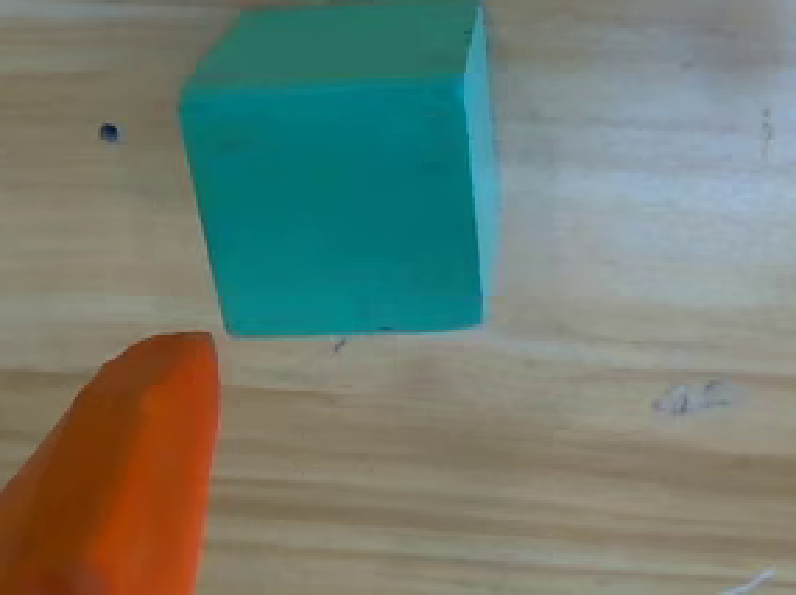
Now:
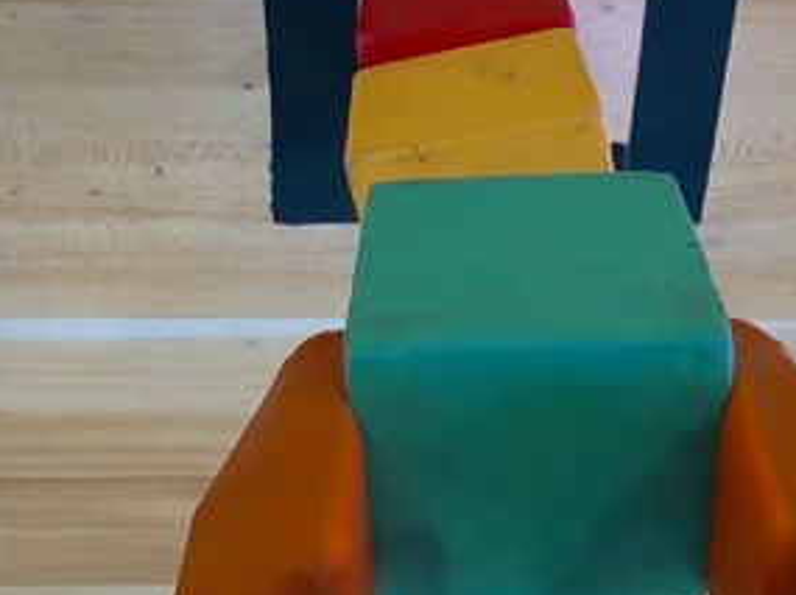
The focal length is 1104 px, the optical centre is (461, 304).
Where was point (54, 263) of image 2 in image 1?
out of view
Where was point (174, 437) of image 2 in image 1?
out of view
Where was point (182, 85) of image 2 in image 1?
out of view
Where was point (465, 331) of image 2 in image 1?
out of view
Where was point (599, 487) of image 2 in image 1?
out of view
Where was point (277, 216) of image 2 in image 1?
out of view
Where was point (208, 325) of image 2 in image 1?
out of view
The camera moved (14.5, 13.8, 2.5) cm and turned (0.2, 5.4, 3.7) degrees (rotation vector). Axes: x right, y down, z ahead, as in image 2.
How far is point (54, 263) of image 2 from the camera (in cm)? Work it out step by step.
Match in image 1: out of view, so can't triangulate
Estimated depth ~ 26.4 cm
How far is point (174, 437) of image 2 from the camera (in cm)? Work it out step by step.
Match in image 1: out of view, so can't triangulate
Estimated depth ~ 29.2 cm
